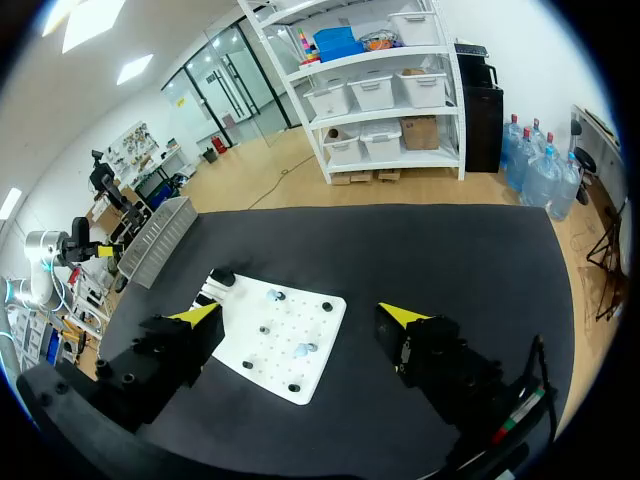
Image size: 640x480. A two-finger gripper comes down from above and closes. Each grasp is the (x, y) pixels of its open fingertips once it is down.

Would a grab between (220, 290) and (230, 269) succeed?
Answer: Yes

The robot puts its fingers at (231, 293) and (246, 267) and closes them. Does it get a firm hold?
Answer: No

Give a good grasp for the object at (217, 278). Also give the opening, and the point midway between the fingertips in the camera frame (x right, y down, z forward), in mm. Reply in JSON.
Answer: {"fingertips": [[221, 266], [229, 295]], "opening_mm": 83, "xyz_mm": [-159, 91, 384]}

